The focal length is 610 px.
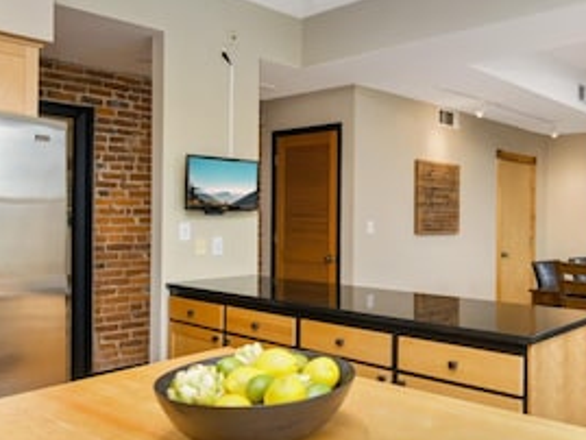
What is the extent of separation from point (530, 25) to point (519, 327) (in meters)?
1.84

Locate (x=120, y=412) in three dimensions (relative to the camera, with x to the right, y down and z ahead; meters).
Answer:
(-0.37, 0.44, 1.47)

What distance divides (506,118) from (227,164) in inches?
140

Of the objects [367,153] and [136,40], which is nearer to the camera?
[136,40]

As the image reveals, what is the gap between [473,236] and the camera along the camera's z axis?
6.13 metres

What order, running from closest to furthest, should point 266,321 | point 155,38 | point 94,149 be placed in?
point 266,321 < point 155,38 < point 94,149

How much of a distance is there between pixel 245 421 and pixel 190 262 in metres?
2.80

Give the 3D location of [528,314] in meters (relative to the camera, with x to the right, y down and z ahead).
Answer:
(0.99, 0.40, 2.40)

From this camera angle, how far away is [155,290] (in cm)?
376

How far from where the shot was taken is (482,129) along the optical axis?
6.29 m

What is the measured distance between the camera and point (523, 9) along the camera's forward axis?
9.86 feet

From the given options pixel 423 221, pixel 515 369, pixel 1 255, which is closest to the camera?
pixel 515 369

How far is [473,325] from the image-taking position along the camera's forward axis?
2195 millimetres

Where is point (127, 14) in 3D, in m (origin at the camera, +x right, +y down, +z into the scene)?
(-0.87, -1.14, 3.55)

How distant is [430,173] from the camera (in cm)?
560

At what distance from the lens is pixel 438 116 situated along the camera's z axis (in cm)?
574

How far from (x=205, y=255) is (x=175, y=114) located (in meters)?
0.88

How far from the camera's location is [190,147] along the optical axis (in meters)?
3.81

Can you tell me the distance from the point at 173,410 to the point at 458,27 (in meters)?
2.83

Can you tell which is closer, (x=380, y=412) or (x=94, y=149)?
(x=380, y=412)

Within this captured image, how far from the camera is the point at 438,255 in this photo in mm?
5717

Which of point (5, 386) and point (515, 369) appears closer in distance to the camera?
point (515, 369)

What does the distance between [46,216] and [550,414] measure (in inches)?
84.6
